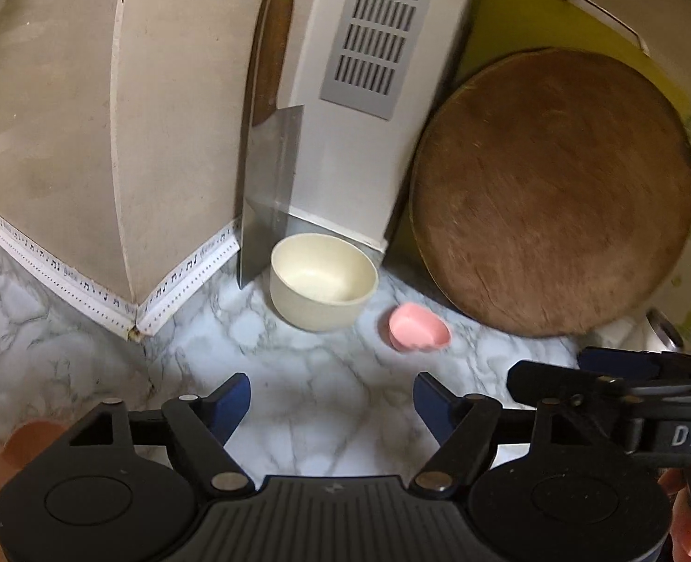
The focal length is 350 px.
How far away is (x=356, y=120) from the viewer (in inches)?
13.52

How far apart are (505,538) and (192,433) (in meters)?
0.073

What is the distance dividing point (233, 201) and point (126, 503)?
0.317 m

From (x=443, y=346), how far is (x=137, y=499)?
1.181 ft

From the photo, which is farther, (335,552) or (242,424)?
(242,424)

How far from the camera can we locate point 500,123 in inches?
11.18

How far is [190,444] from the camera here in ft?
0.227

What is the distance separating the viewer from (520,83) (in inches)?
9.97

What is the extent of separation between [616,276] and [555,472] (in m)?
0.423

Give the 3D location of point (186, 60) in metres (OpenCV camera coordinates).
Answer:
(-0.099, -0.142, 0.172)

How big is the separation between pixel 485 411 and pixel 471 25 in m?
0.424

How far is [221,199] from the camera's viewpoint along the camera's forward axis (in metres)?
0.305

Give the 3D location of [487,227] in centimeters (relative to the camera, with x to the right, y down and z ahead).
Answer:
(15.5, -5.9, 35.7)

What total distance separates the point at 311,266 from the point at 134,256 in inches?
8.94

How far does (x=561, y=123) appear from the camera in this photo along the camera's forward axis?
26.5cm

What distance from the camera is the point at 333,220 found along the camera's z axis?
422 millimetres

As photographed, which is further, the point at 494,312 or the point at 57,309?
the point at 494,312

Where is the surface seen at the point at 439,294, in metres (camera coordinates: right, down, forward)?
(0.130, 0.018, 0.472)

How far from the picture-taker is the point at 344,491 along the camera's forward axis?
0.182 feet

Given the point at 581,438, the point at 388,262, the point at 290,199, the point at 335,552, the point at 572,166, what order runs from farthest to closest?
the point at 388,262, the point at 290,199, the point at 572,166, the point at 581,438, the point at 335,552

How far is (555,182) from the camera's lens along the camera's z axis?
0.996 ft

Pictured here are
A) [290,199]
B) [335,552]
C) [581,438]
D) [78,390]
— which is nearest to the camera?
[335,552]

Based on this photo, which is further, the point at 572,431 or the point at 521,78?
the point at 521,78
